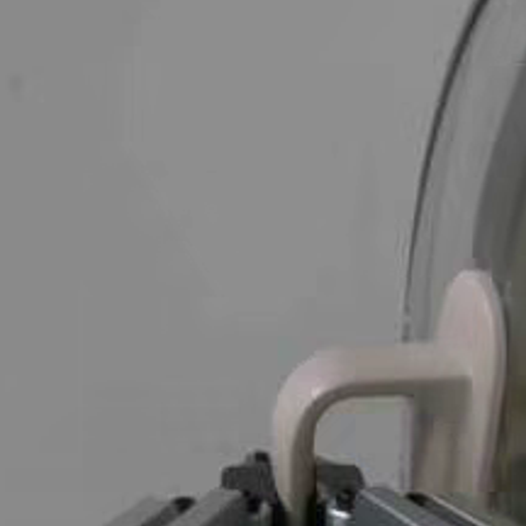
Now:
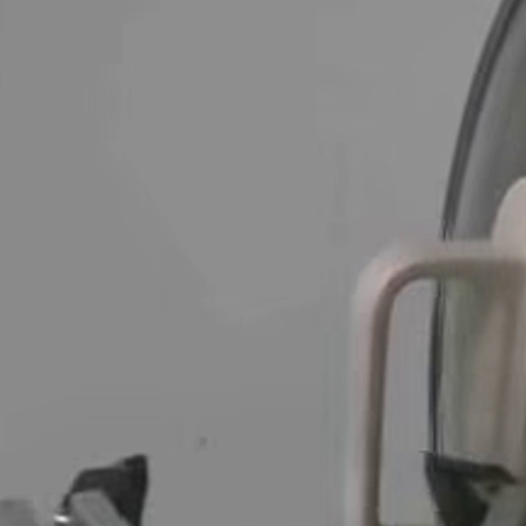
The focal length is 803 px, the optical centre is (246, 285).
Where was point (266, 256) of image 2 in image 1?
[287, 262]
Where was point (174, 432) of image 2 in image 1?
[190, 438]
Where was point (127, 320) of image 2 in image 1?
[145, 324]
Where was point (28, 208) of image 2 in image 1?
[45, 209]
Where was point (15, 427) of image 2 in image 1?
[30, 430]
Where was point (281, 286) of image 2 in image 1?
[301, 292]
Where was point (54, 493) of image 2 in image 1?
[68, 497]
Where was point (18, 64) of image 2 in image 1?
[37, 62]
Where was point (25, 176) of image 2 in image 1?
[43, 177]
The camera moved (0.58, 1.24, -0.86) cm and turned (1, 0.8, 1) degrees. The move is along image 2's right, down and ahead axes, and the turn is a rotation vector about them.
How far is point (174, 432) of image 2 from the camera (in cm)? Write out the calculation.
Same point in image 1: (190, 438)
Lens distortion: small
Without the rotation = (190, 438) rotated by (-1, -0.8, -1) degrees = (181, 454)
Shift in y = 454 - 432 = 22 px
Pixels from centre = 454 - 285 = 169 px
Depth = (focal length * move down - pixels from centre * move ahead) / shift = (803 * 1.24 - 169 * (-0.86)) / 22 = (995.72 - (-145.34)) / 22 = 1141.06 / 22 = 51.9 cm
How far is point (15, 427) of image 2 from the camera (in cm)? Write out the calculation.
Same point in image 1: (30, 430)
Lens distortion: small
Without the rotation = (30, 430) rotated by (-1, -0.8, -1) degrees = (20, 449)
Shift in y = 449 - 427 = 22 px
Pixels from centre = 449 - 285 = 164 px
Depth = (focal length * move down - pixels from centre * move ahead) / shift = (803 * 1.24 - 164 * (-0.86)) / 22 = (995.72 - (-141.04)) / 22 = 1136.76 / 22 = 51.7 cm
